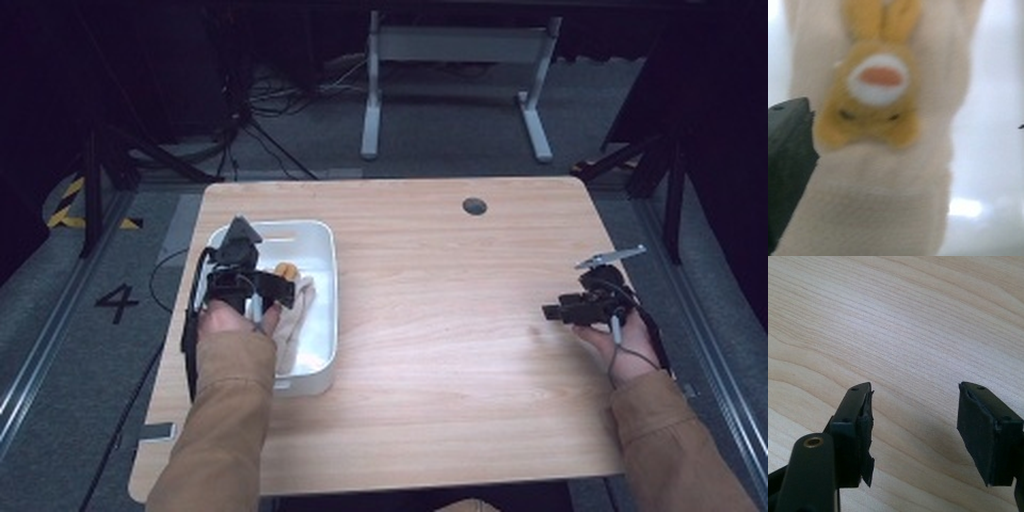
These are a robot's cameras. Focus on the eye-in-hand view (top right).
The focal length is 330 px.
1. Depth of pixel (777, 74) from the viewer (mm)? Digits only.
176
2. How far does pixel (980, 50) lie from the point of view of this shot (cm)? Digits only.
19.4
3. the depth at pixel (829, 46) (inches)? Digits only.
5.5
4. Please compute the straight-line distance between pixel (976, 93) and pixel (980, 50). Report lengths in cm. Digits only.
2.5
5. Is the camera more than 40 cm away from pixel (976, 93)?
No.
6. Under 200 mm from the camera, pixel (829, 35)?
Yes.
